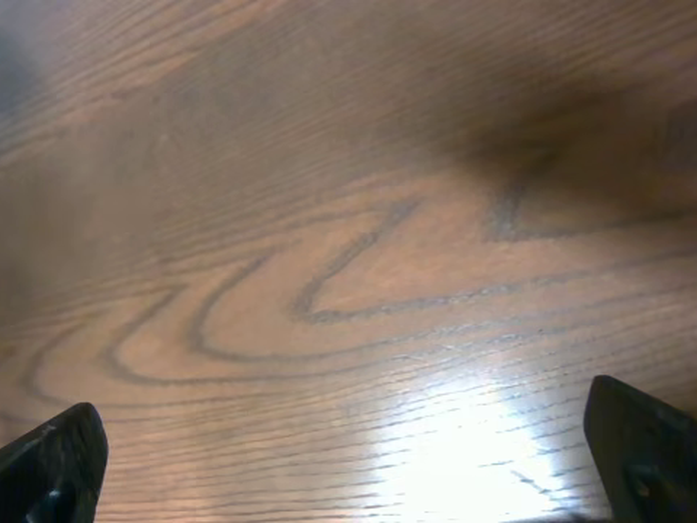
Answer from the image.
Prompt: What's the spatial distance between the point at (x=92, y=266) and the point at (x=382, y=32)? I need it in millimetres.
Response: Roughly 309 millimetres.

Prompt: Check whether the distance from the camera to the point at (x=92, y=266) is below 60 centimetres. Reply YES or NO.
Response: YES.

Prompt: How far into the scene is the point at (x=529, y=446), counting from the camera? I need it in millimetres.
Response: Roughly 257 millimetres.

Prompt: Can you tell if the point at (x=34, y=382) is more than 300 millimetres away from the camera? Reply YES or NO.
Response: YES.

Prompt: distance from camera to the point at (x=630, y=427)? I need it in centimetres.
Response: Roughly 8.3 centimetres.

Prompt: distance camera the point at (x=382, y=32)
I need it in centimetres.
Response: Roughly 31.2 centimetres.

